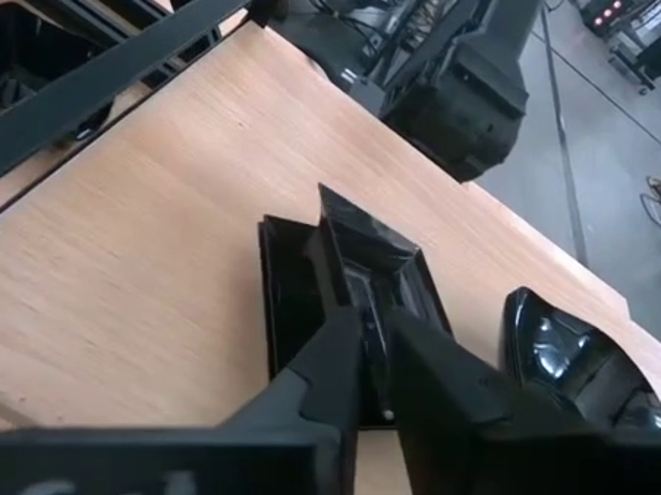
Q1. How far are you from the square plate at (351, 289)? Measure from the fingertips. (Unit: centimeters) Return JSON.
A1. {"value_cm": 2.4}

